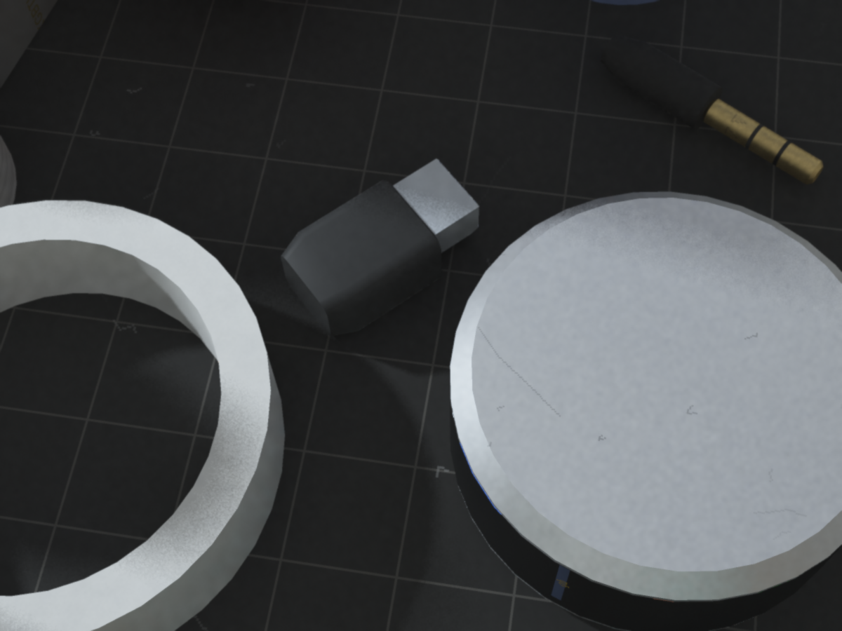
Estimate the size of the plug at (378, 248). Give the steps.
True span ≈ 4.3 cm
Edge pixels: (300, 299), (466, 192)
Span in pixels = √((466 − 300)² + (299 − 192)²) = 197 px
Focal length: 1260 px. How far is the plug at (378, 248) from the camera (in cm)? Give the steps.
Distance from the camera = focal length × true span ÷ span in pixels = 1260 × 4.3 ÷ 197 = 27.5 cm
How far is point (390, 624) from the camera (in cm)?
25.2
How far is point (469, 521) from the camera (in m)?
0.261
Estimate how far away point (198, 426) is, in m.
0.272
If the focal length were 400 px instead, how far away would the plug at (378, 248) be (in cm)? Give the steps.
Distance from the camera = focal length × true span ÷ span in pixels = 400 × 4.3 ÷ 197 = 8.7 cm
